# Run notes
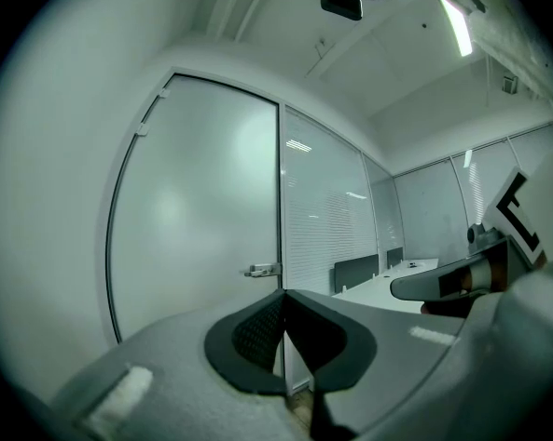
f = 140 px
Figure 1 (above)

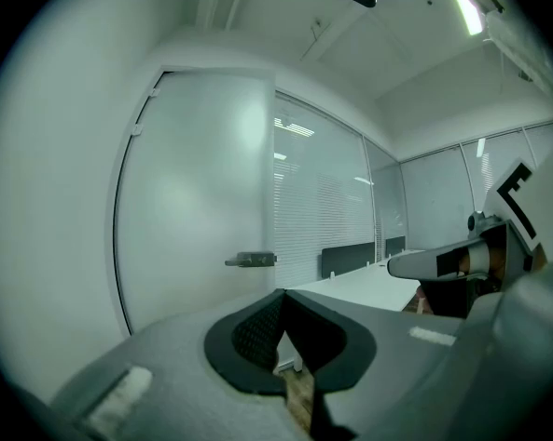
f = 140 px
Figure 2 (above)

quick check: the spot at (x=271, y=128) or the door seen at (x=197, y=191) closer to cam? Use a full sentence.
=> Between the spot at (x=271, y=128) and the door seen at (x=197, y=191), the one that comes first in depth is the door seen at (x=197, y=191).
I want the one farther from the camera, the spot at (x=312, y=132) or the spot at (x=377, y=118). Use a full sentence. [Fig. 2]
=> When the spot at (x=312, y=132) and the spot at (x=377, y=118) are compared by camera distance, the farther is the spot at (x=377, y=118).
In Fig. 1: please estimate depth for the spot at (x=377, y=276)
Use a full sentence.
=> Seen from the camera, the spot at (x=377, y=276) lies at a depth of 46.2 inches.
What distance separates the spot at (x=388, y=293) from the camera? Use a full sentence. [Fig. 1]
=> The camera is separated from the spot at (x=388, y=293) by 28.0 inches.
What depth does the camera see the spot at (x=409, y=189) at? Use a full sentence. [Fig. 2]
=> The spot at (x=409, y=189) lies at roughly 72.2 inches from the camera.
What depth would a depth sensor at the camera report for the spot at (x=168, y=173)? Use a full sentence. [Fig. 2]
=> From where the picture was taken, the spot at (x=168, y=173) is about 23.9 inches away.
